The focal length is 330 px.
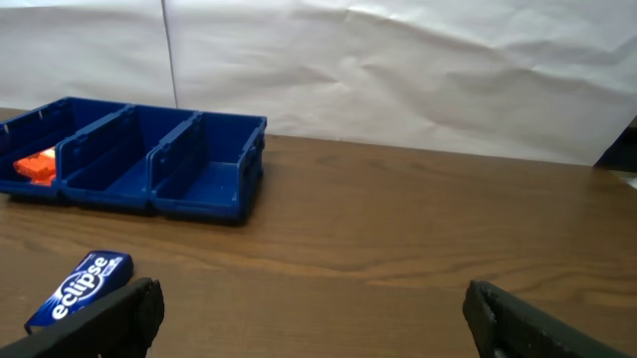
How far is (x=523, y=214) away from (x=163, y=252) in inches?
18.05

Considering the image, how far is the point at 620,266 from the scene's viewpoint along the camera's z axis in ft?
1.22

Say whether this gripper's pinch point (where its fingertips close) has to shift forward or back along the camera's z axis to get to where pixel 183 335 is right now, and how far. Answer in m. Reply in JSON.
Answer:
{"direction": "forward", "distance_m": 0.157}

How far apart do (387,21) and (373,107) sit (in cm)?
13.8

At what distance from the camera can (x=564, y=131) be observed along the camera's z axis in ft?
1.88

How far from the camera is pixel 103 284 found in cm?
26.3

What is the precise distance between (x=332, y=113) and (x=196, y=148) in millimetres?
248

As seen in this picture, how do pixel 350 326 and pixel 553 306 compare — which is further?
pixel 553 306

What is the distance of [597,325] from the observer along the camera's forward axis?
0.30 m

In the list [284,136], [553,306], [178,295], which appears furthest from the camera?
[284,136]

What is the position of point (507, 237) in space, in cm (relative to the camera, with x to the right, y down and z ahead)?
(23.6, 6.8, 40.1)

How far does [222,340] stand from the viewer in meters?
0.26

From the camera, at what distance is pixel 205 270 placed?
31.5 cm

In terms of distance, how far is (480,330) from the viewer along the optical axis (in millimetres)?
90

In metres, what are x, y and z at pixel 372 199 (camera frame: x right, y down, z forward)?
(0.077, 0.024, 0.449)

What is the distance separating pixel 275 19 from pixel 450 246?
417mm

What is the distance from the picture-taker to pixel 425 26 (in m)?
0.50

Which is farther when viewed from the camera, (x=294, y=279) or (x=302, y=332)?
(x=294, y=279)

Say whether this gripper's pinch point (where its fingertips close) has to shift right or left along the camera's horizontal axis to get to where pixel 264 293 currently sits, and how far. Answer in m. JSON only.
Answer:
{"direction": "left", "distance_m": 0.048}

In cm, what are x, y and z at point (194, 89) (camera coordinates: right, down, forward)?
(-21.5, -16.3, 57.2)

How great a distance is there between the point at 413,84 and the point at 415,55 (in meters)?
0.05

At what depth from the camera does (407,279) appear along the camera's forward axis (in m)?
0.33

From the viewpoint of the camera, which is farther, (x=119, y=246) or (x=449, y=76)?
(x=449, y=76)

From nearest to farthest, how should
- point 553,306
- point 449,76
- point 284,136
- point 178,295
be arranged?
point 178,295 < point 553,306 < point 449,76 < point 284,136

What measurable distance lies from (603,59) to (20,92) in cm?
100.4

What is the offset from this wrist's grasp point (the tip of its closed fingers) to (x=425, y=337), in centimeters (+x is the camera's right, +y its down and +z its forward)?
(9.1, 10.0, 17.3)

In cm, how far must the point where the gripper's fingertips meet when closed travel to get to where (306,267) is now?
23.9
